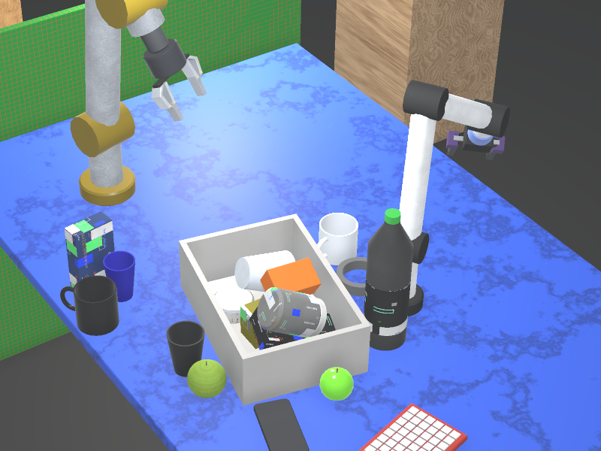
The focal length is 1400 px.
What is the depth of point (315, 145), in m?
3.367
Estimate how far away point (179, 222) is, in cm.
311.8
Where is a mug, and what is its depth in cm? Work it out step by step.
Position in the image: (338, 237)
Edges: (336, 265), (338, 213)
Size in pixels = sqrt((338 - 336)^2 + (265 - 213)^2) = 52 px
Real size: about 11.5 cm
Depth = focal length * real size / size in pixels = 1400 * 11.5 / 52 = 309.6 cm
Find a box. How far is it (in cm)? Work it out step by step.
Position in the image: (89, 246)
Edges: (66, 251), (113, 246)
Size in pixels = sqrt((113 - 66)^2 + (251 - 246)^2) = 47 px
Real size: about 9.8 cm
Depth = focal length * real size / size in pixels = 1400 * 9.8 / 47 = 291.9 cm
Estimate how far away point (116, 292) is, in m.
2.803
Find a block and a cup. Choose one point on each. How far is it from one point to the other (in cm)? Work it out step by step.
Block: at (292, 277), depth: about 277.1 cm
Cup: at (121, 273), depth: about 284.1 cm
Difference in the image plane: about 34.8 cm
Depth difference = 284.1 - 277.1 = 7.0 cm
Total distance = sqrt(difference in the image plane^2 + depth difference^2) = sqrt(34.8^2 + 7.0^2) = 35.5 cm
